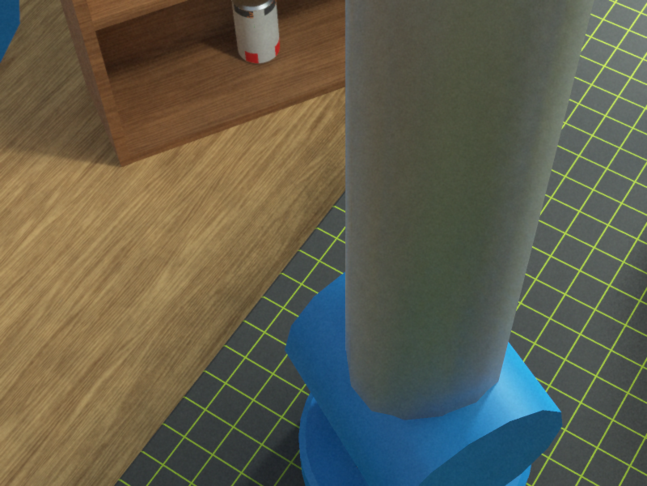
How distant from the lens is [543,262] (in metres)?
0.768

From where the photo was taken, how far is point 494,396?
55.3cm

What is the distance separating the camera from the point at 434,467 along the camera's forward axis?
1.778 feet

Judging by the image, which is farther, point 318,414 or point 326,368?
point 318,414

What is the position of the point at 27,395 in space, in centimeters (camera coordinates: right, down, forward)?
(-38.8, 19.9, 147.6)

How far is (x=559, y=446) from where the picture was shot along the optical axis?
0.695 meters

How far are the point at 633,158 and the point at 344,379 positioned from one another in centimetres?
34.1

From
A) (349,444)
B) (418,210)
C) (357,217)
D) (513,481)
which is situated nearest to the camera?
(418,210)

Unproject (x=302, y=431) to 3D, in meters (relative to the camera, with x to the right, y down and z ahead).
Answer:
(-0.013, 0.112, 0.670)

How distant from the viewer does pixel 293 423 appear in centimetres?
70.8

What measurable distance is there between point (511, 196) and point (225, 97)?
1350 mm

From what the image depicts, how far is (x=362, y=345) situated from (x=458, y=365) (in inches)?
1.84

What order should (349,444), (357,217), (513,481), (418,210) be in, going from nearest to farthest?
1. (418,210)
2. (357,217)
3. (349,444)
4. (513,481)

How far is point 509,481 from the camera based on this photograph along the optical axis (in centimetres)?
62.7

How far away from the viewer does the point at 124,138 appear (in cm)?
162.8

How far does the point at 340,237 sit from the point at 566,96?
0.412m

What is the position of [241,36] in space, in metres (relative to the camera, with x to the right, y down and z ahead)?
(-0.125, -0.314, 1.713)

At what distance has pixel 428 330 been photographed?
18.87 inches

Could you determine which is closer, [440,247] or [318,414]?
[440,247]

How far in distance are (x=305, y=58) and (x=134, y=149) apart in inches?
12.02

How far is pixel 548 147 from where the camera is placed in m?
0.397

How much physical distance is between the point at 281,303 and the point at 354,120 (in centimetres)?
36.7

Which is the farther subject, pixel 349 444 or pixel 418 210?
pixel 349 444
